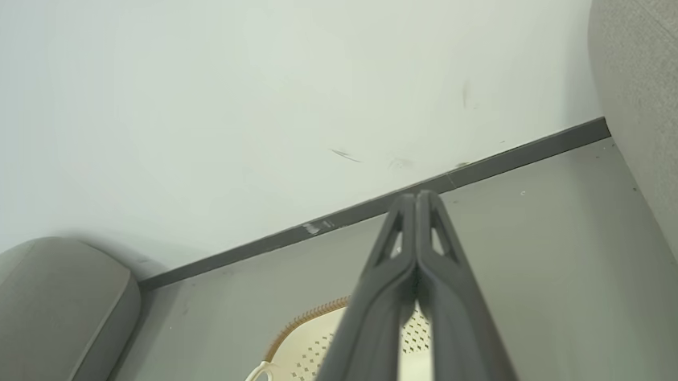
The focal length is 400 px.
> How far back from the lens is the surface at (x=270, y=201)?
88.8 centimeters
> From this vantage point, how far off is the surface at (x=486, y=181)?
71.4 centimeters
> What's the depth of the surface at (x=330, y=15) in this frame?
55.4 centimeters
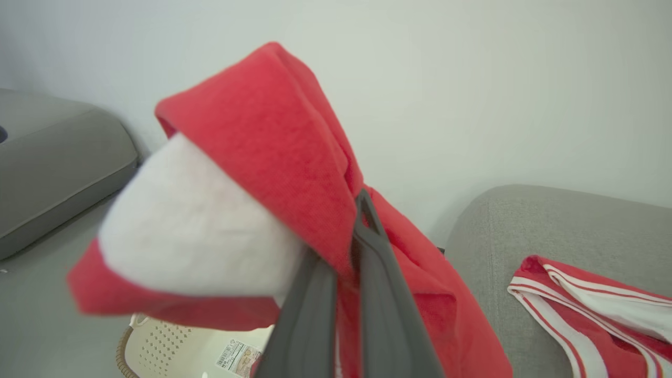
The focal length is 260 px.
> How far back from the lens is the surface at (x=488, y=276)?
30.9 centimeters
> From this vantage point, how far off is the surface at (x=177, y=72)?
70.6 centimeters
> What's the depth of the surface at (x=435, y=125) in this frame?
49.2 centimeters
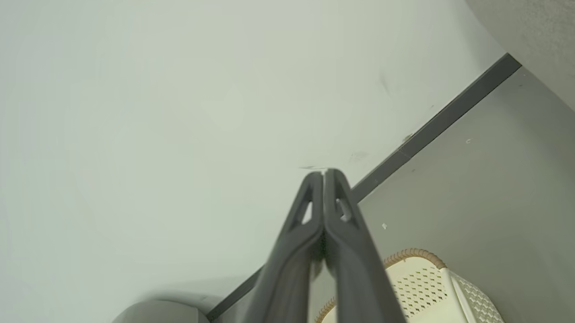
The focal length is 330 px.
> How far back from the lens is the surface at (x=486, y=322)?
33.7 centimeters
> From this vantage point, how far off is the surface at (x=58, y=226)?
88.3 centimeters
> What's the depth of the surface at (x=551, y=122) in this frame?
48.7 centimeters
